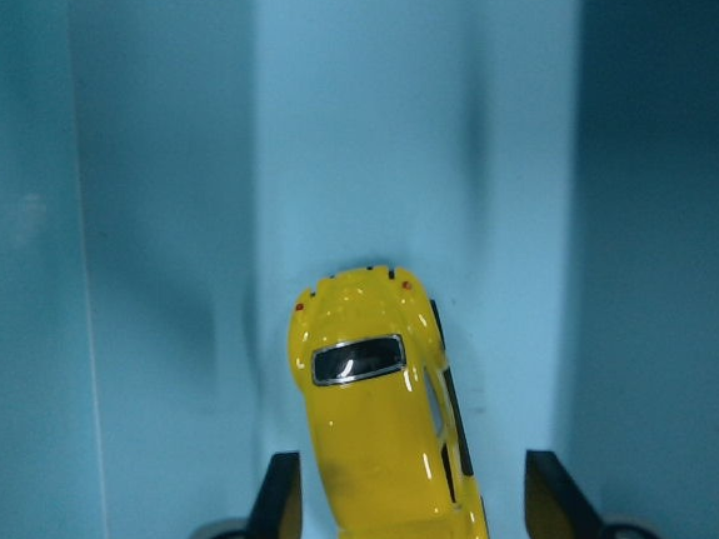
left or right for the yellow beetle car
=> My answer: left.
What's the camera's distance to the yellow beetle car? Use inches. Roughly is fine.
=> Its depth is about 6 inches.
